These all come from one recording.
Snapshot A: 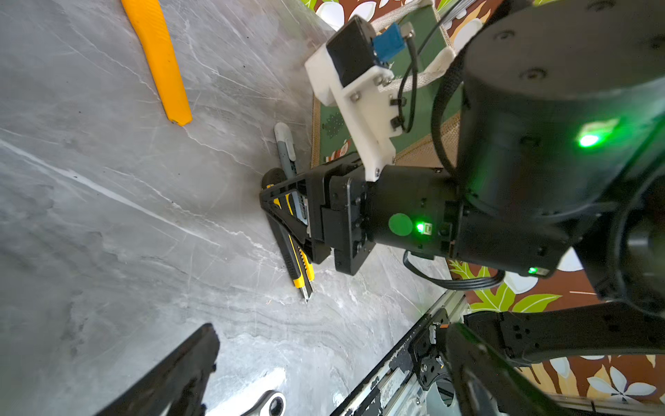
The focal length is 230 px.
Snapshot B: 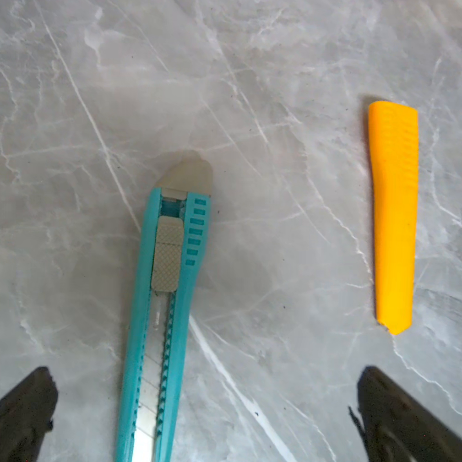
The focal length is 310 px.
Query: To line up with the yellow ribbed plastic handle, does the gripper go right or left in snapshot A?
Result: left
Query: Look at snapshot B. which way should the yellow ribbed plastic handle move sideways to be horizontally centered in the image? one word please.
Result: left
